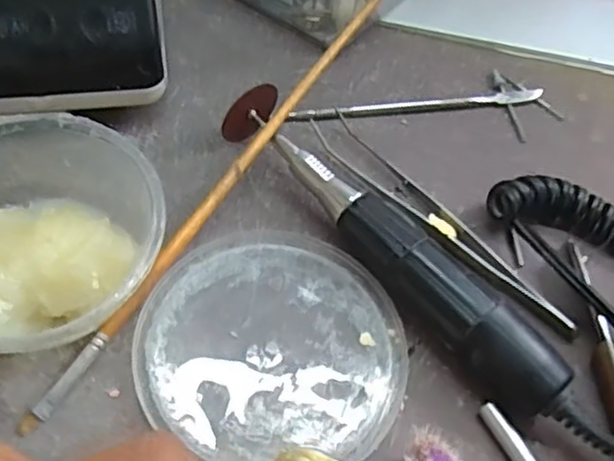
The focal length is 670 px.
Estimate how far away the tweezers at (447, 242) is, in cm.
30.1
